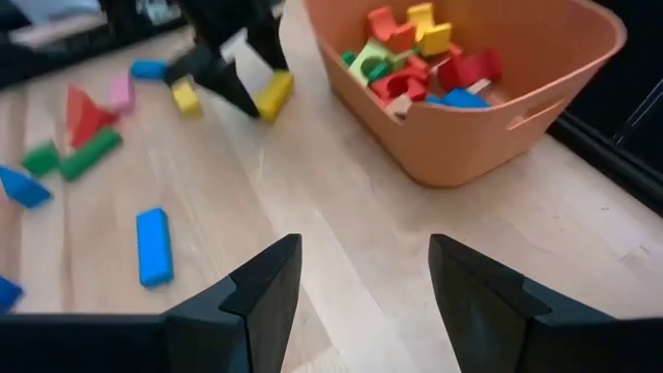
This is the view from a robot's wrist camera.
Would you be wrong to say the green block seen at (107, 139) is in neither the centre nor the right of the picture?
no

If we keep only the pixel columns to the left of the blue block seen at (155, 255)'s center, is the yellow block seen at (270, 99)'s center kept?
no

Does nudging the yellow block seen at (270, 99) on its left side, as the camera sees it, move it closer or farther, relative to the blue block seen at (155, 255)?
farther

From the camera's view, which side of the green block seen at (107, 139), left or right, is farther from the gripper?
left

